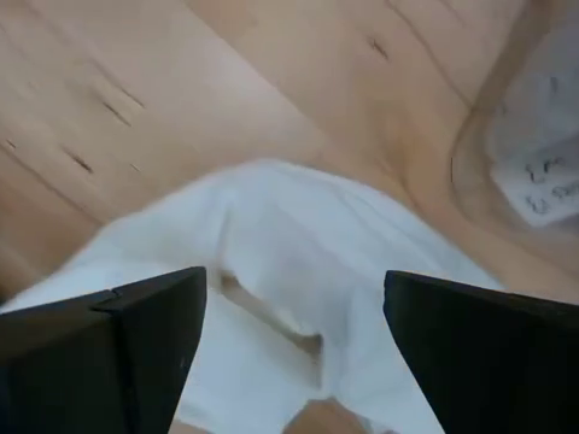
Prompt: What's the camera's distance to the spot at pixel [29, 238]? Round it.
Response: ~17 cm

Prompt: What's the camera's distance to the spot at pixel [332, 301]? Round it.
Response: ~17 cm

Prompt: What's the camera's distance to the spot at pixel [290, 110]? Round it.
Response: ~18 cm

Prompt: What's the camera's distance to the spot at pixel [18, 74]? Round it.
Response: ~16 cm

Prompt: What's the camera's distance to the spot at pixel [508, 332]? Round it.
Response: ~7 cm

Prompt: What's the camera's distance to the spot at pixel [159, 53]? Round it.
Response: ~17 cm

